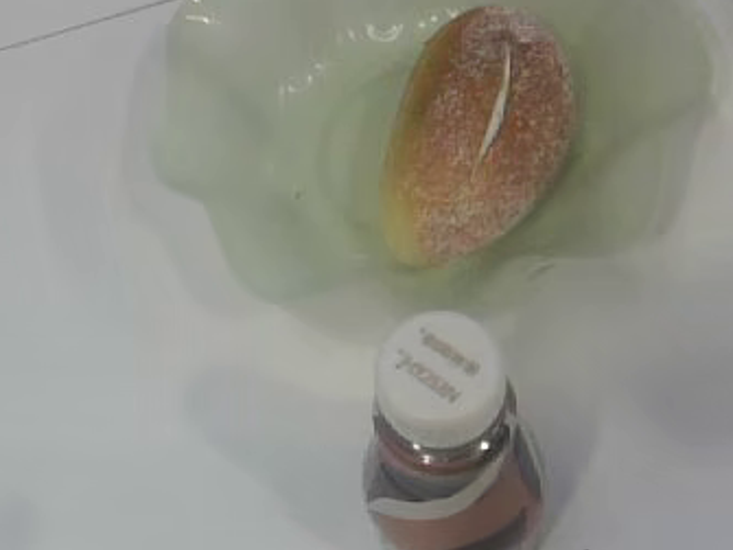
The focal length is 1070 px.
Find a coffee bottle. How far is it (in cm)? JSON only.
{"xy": [454, 467], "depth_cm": 27.9}
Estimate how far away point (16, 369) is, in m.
0.47
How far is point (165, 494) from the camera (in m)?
0.44
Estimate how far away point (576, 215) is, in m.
0.42
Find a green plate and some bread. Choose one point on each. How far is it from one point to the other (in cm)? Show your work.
Green plate: pixel (230, 147), depth ≈ 46.0 cm
Bread: pixel (482, 128), depth ≈ 40.3 cm
Difference across the image ≈ 9.7 cm
Depth difference = 46.0 - 40.3 = 5.7 cm
Total distance = √(difference across the image² + depth difference²) = √(9.7² + 5.7²) = 11.3 cm
